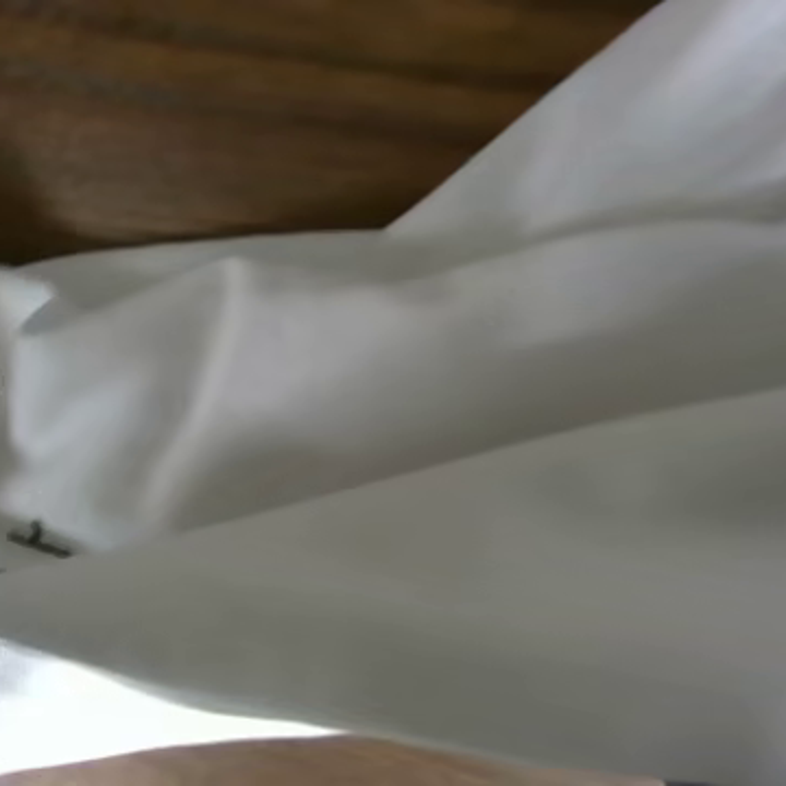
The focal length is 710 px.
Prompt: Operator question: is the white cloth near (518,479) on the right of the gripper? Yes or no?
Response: yes

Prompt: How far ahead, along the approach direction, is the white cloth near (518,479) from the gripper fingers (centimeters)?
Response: around 2.3cm

